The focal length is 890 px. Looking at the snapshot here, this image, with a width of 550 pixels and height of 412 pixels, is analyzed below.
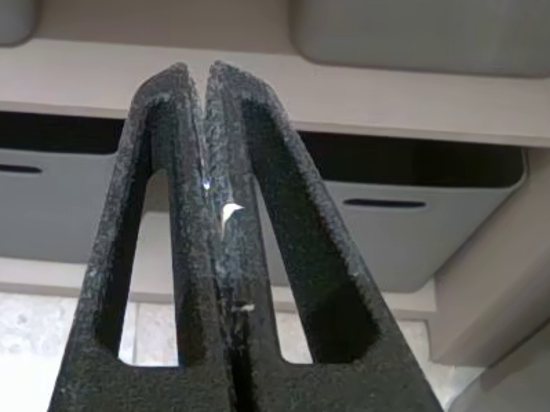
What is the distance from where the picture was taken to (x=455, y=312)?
1.093 m

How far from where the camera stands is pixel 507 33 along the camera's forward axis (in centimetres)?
72.3

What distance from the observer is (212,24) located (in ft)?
2.561

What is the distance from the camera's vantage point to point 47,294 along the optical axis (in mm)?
1109

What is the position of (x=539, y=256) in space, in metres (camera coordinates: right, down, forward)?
(0.241, 0.044, 0.889)

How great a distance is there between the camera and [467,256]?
1.047 m

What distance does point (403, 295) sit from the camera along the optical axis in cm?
114.3

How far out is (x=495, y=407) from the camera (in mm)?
981

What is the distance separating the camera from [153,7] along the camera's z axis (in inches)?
30.68

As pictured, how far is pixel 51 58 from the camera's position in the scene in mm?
739

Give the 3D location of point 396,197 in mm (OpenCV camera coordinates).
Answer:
(111, -10, 883)
